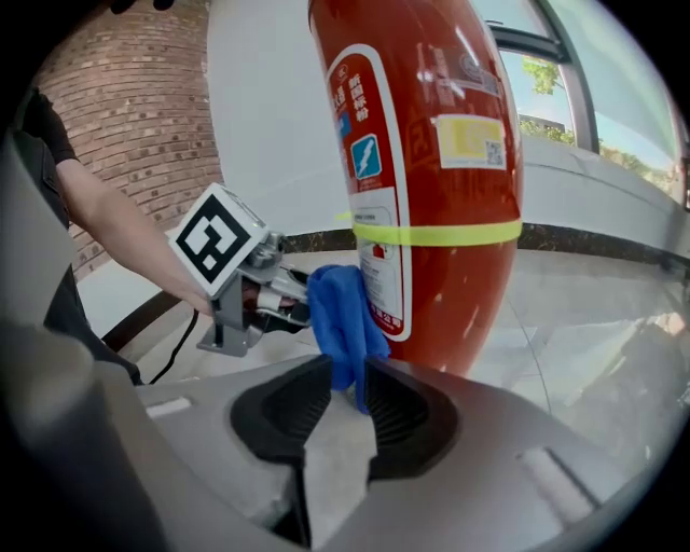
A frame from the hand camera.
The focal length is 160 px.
In this image, which is closer: the spot at pixel [275, 275] or the spot at pixel [363, 232]? Reply in plain English.
Comparing the spot at pixel [275, 275] with the spot at pixel [363, 232], the nearer to the camera is the spot at pixel [363, 232].

Give a pixel on the red fire extinguisher, and its distance along the optical axis in millimeters. Write None for anything that's not in the picture.
[431, 163], 57 mm

